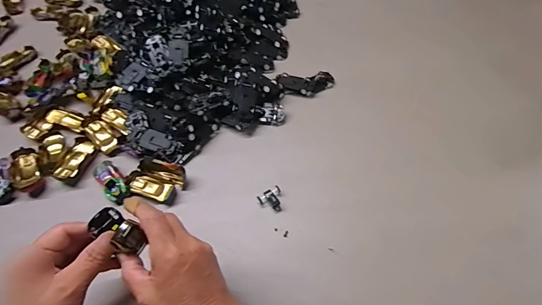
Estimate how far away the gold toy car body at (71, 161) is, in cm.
48.2
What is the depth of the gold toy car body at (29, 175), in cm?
47.2
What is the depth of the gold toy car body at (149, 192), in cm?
46.6
